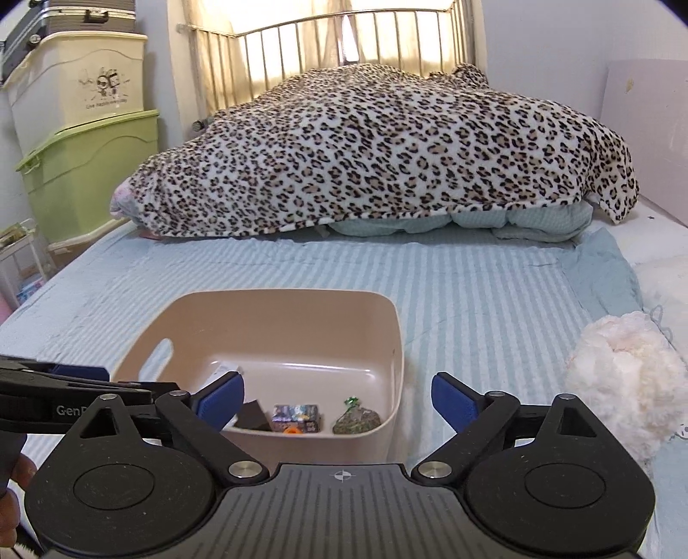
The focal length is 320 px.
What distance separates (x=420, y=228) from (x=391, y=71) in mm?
1127

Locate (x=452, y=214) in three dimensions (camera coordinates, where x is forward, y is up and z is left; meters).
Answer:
(0.724, 0.211, -0.265)

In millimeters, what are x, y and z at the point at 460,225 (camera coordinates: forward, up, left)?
(801, 204, -314)

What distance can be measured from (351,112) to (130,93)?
115.4 cm

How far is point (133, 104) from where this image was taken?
40.53 inches

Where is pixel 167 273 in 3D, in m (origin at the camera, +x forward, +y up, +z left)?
(0.703, 0.071, 0.426)

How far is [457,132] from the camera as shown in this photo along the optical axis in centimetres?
57.7

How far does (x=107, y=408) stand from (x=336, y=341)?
347 mm

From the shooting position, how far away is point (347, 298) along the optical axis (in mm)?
380

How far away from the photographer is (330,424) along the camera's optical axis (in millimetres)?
353

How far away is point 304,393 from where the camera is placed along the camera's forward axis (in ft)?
1.298

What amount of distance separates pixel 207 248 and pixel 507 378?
29.64 inches

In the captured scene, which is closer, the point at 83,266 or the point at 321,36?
the point at 83,266

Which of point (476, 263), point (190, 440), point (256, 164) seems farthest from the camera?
point (256, 164)

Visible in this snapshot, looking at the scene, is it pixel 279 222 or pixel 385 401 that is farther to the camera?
pixel 279 222

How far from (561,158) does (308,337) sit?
0.631 m

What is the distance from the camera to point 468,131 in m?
0.571

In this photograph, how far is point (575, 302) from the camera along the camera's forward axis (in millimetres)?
481

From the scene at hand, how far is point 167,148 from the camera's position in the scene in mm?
1335

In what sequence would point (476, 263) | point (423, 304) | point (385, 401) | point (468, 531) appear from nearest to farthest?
point (468, 531) < point (385, 401) < point (423, 304) < point (476, 263)

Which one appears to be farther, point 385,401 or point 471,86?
point 471,86

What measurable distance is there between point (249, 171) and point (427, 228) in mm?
463

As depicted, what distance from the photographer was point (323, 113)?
25.88 inches
